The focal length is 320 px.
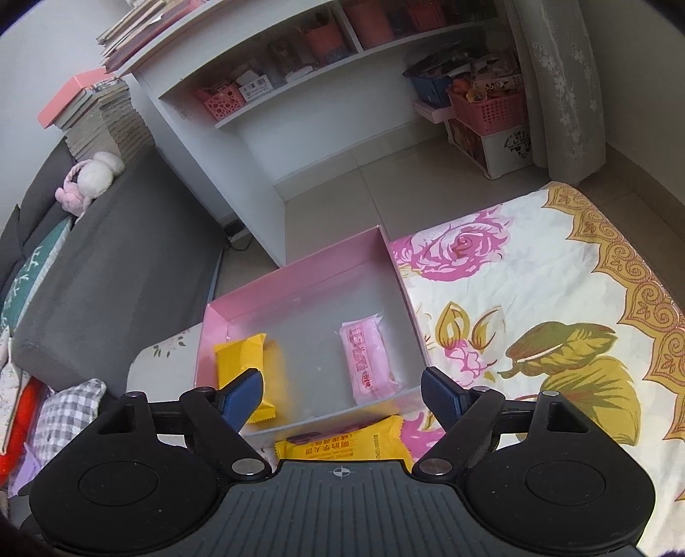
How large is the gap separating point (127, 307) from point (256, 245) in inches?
22.93

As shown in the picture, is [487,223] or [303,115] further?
[303,115]

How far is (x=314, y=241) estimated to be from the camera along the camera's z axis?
39.87 inches

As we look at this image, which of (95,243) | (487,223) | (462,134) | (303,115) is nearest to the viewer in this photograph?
(487,223)

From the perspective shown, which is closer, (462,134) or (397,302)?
(397,302)

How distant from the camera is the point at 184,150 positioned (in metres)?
0.949

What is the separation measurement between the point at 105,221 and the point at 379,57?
974 millimetres

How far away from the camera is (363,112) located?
101.8 cm

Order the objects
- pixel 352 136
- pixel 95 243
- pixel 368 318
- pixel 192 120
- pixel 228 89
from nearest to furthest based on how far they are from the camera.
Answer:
1. pixel 368 318
2. pixel 95 243
3. pixel 192 120
4. pixel 228 89
5. pixel 352 136

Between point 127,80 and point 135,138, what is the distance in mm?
236

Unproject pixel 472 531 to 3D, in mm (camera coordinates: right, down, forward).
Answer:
(21, 38, 38)

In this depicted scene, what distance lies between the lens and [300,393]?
317 millimetres

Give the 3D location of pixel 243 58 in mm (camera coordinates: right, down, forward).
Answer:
(-310, -744, 761)

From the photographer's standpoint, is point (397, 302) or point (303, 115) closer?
point (397, 302)

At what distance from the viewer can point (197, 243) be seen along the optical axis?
0.983m

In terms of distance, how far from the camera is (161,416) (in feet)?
0.255

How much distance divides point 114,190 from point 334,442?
833 millimetres

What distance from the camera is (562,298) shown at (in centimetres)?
25.7

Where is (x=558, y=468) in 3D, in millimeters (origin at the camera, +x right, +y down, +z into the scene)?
(44, 35, 47)

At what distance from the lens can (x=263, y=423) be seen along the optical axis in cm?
31.1

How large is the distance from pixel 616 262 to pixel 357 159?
1.058 m

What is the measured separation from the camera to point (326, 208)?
3.603ft

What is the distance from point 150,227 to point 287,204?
587 mm
